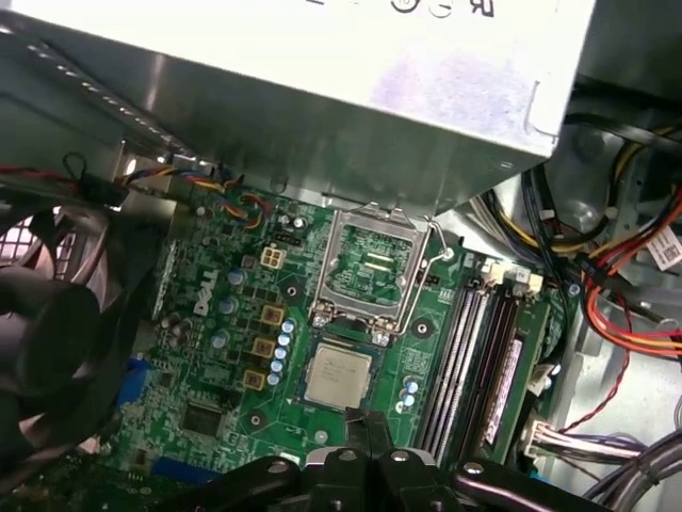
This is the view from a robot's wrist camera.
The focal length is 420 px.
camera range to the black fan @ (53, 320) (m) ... 0.131
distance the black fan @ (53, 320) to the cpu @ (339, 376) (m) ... 0.139
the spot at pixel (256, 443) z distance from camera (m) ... 0.235
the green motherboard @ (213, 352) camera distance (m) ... 0.236
